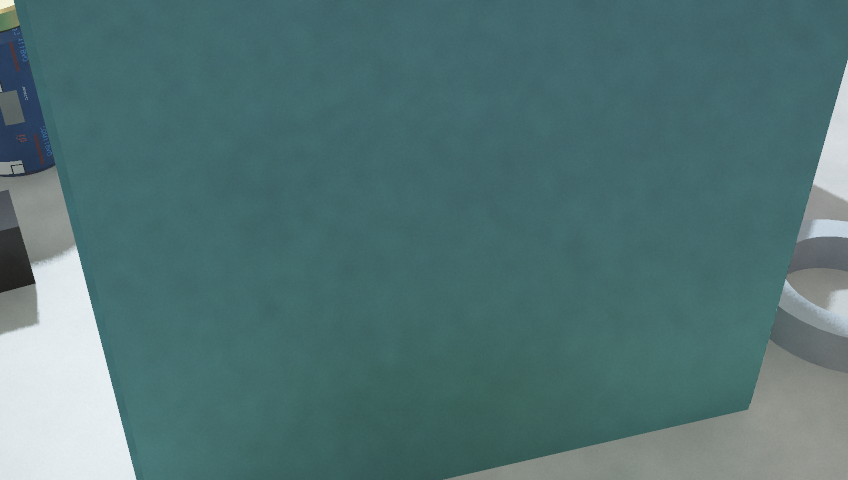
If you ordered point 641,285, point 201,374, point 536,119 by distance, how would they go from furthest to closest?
point 641,285 → point 201,374 → point 536,119

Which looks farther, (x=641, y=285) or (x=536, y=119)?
(x=641, y=285)

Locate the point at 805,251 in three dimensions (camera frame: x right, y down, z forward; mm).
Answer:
(229, 7, 596)

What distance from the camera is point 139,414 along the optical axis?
0.396 meters

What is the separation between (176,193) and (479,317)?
5.56 inches

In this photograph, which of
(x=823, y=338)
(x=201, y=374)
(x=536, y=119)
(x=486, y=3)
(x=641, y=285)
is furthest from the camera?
(x=823, y=338)

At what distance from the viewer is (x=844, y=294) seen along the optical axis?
586 millimetres

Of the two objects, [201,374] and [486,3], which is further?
[201,374]

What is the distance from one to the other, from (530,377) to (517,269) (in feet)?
0.214

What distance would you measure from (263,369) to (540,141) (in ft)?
0.470

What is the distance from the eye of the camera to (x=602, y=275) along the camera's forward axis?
0.424 metres

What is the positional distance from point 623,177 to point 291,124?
0.138 meters

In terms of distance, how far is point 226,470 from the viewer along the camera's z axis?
42.8cm

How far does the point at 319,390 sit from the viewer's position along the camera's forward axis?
1.365ft

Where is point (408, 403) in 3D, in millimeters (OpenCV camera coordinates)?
(-7, 72, 436)

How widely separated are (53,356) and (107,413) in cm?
5.8

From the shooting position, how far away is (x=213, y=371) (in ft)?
1.291

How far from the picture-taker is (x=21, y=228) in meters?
0.636

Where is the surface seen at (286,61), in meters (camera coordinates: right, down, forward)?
(-0.045, -0.059, 0.325)

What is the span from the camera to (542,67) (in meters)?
0.355

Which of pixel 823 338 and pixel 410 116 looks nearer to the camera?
pixel 410 116

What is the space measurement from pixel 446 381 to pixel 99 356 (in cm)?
21.5

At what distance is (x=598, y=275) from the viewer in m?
0.424
